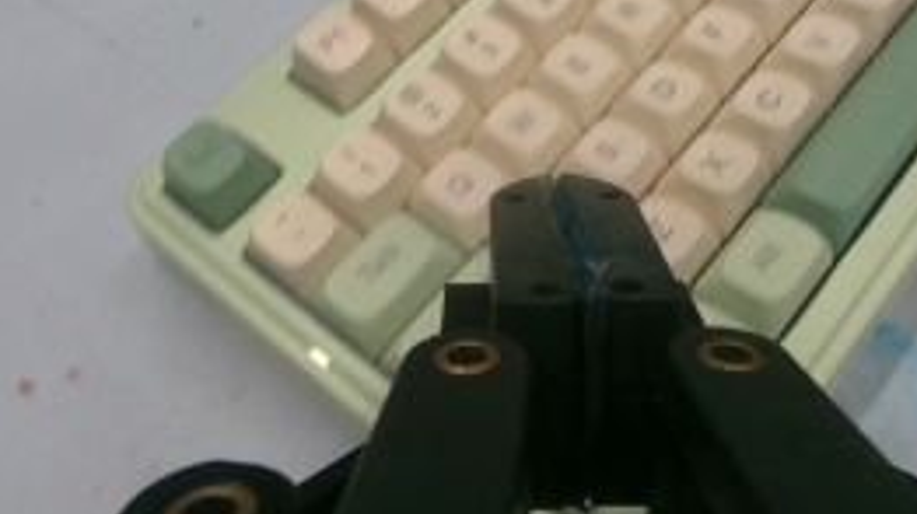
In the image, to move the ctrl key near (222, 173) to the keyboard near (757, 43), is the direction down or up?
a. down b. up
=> b
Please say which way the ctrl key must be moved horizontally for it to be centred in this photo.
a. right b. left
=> a
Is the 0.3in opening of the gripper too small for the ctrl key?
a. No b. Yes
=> b
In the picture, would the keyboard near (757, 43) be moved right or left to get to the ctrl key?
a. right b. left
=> b
